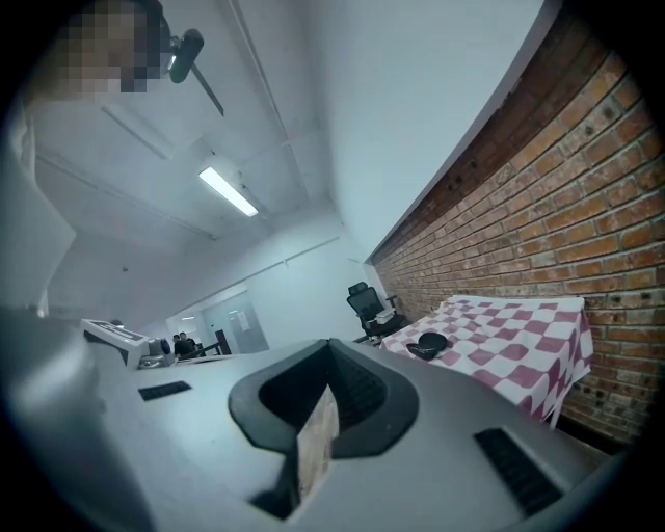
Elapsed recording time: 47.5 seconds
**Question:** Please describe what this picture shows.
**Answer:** A wide-angle view over a grey gripper device shows a room with a brick wall, a black office chair, and a table covered by a checkered cloth with an open black case on it, while a person with a blurred face appears at the upper left.

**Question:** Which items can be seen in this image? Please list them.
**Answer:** Table with checkered cloth, open black case, office chair, brick wall, ceiling light, door, person

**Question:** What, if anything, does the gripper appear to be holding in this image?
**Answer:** Nothing clearly visible

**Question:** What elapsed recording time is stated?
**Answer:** 47.5 seconds

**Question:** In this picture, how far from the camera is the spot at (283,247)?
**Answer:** The camera is 3.28 metres from the spot at (283,247).

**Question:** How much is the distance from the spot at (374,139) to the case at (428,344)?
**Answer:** My estimate is 1.21 metres.

